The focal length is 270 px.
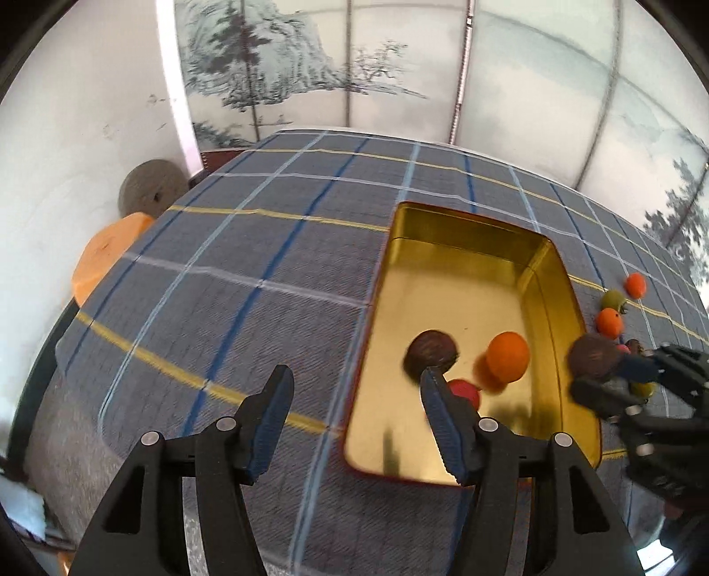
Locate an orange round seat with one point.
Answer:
[111, 252]

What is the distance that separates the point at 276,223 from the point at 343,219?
8.0 centimetres

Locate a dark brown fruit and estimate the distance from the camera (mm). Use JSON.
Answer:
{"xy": [432, 354], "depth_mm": 178}

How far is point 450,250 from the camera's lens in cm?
27.8

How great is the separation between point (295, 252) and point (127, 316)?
0.205m

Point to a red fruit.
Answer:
(465, 391)

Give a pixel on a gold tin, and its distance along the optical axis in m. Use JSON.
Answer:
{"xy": [469, 217], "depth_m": 0.247}

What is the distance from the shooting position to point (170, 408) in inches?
6.64

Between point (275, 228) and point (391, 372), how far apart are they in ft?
0.689

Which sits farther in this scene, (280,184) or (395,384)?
(280,184)

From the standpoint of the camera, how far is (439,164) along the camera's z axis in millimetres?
430

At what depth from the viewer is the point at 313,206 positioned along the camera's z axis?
330 mm

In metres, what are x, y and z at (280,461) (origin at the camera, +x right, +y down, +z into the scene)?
(-0.050, 0.108, 0.154)

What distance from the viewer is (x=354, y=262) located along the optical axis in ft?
0.878

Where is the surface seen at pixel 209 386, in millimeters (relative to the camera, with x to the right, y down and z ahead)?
(-114, 68, 184)

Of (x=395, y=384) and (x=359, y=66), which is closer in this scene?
(x=395, y=384)

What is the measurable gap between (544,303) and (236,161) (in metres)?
0.545

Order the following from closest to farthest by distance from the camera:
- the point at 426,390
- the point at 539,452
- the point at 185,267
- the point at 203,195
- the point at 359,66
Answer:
the point at 539,452 < the point at 426,390 < the point at 185,267 < the point at 203,195 < the point at 359,66

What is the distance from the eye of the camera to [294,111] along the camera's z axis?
1017 mm

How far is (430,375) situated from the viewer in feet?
0.346

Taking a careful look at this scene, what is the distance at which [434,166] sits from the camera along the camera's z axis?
420mm
